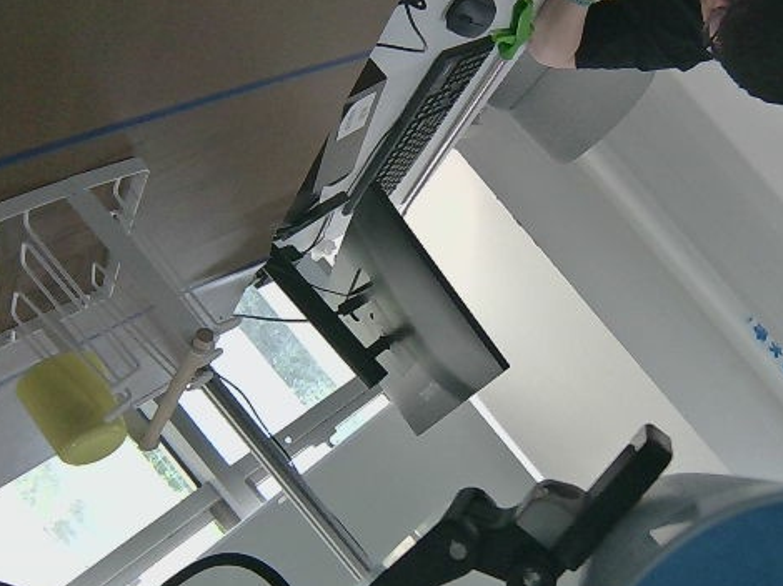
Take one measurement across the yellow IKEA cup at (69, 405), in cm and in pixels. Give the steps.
True size ~ 9.8 cm
Endpoints: (49, 358), (93, 461)
Size in pixels = sqrt((93 - 49)**2 + (461 - 358)**2) = 112 px
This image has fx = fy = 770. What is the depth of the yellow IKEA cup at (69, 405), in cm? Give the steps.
Depth = focal length * true size / size in pixels = 770 * 9.8 / 112 = 67.4 cm
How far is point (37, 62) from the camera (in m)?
0.48
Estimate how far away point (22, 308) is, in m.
0.73
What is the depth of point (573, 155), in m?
2.29
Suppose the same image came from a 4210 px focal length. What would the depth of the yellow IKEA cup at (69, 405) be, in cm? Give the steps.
Depth = focal length * true size / size in pixels = 4210 * 9.8 / 112 = 368.4 cm
